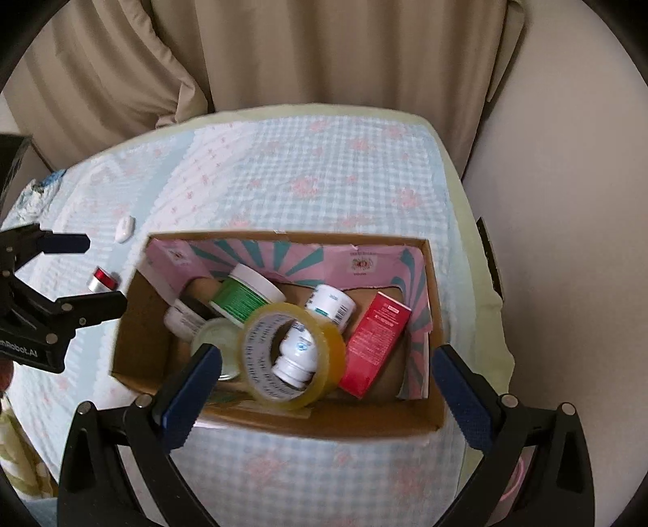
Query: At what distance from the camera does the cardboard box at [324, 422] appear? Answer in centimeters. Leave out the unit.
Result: 16.7
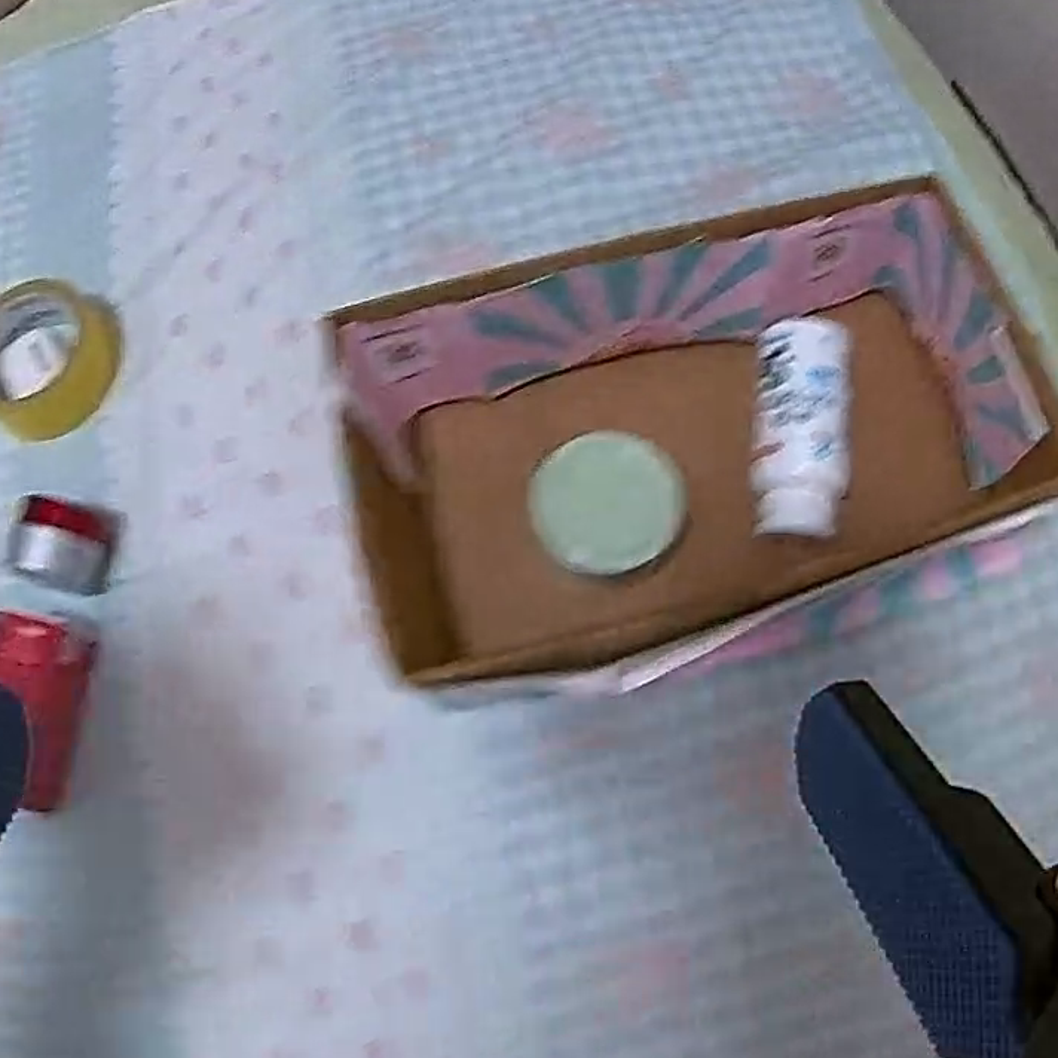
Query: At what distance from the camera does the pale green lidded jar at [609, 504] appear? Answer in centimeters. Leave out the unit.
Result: 40.3
